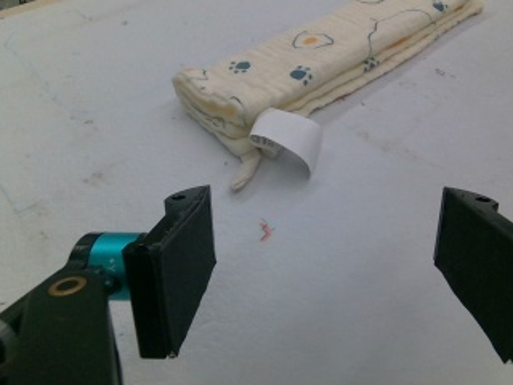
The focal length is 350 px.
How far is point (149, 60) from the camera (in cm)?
28.3
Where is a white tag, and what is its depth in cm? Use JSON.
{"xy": [281, 130], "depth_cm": 19.2}
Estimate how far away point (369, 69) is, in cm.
25.7
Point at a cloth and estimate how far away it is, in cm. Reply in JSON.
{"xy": [321, 60], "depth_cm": 23.1}
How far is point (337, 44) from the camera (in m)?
0.246
